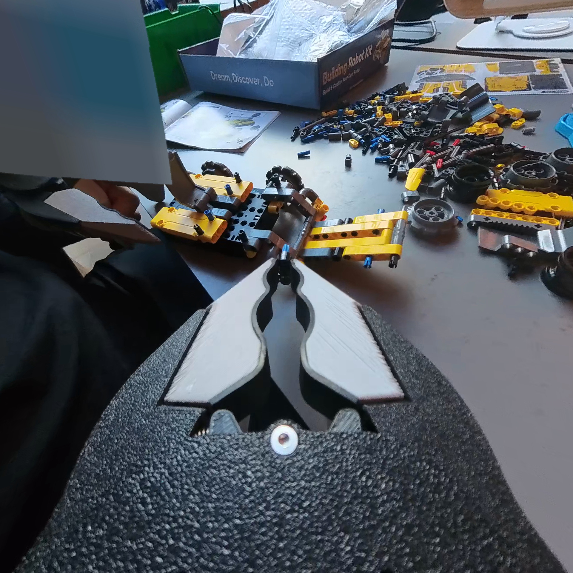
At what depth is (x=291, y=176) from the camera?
0.720ft

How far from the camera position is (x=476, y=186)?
0.660ft

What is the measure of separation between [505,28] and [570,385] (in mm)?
658

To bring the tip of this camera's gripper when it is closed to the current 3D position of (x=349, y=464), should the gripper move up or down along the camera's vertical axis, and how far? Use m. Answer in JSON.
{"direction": "down", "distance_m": 0.050}

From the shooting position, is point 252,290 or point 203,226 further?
point 203,226

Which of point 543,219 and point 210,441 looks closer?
point 210,441

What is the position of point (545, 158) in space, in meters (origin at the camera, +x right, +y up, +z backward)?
(0.240, 0.119, -0.223)

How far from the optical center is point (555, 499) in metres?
0.105

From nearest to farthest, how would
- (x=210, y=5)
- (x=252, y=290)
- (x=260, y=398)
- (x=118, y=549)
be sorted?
(x=118, y=549) → (x=260, y=398) → (x=252, y=290) → (x=210, y=5)

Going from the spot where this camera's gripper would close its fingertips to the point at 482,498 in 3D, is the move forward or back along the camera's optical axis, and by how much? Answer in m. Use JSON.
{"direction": "back", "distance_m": 0.106}

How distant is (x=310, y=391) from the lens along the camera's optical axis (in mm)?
73

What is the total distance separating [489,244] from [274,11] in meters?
0.490

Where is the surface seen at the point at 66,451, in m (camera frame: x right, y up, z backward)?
(-0.138, -0.103, -0.150)

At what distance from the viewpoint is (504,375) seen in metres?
0.135

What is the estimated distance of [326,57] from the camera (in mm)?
319

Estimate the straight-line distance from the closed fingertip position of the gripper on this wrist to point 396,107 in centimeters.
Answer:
32.0

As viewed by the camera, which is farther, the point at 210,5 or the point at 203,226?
the point at 210,5

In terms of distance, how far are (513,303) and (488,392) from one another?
66mm

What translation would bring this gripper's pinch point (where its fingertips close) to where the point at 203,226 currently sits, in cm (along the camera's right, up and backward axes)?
(-6.8, 3.6, -4.7)

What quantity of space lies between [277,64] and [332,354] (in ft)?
1.436

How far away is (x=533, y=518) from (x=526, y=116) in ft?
1.247

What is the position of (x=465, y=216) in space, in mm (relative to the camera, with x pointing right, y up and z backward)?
(154, 60, -207)

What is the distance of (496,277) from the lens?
170 millimetres

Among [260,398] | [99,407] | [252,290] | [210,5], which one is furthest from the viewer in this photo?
[210,5]

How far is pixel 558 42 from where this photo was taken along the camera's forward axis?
380 mm

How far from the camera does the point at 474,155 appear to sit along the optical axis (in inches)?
9.52

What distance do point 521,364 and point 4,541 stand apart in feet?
0.947
